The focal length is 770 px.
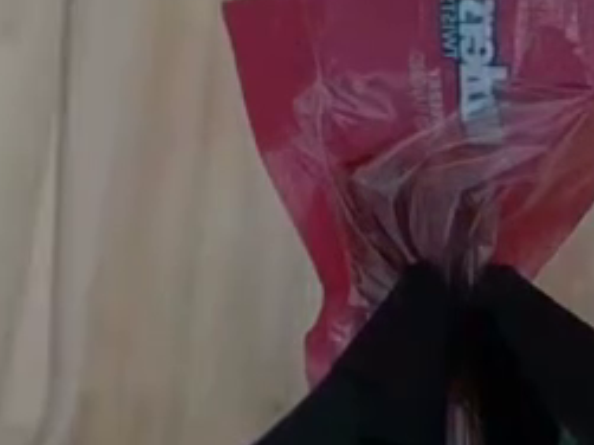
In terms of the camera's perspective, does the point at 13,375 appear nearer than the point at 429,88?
No

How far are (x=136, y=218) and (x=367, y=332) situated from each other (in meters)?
0.169

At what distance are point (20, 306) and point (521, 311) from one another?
0.651 ft

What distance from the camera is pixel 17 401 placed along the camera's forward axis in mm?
245

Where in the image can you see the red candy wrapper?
(455, 91)

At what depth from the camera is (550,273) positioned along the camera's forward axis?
0.198m

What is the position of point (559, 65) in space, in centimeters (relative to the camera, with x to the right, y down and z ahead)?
(3.8, -2.3, 10.6)

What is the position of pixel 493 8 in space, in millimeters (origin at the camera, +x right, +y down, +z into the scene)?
(28, -31, 106)

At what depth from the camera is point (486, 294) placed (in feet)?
0.303

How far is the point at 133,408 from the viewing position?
9.12 inches

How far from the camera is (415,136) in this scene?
10.9 centimetres

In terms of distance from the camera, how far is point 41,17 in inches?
10.47

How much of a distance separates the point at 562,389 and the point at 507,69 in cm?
5.4

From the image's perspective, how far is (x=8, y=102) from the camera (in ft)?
0.867

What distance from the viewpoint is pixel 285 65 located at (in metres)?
0.115

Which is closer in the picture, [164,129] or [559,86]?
[559,86]

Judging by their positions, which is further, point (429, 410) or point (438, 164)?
point (438, 164)

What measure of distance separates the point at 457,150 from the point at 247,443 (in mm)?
137
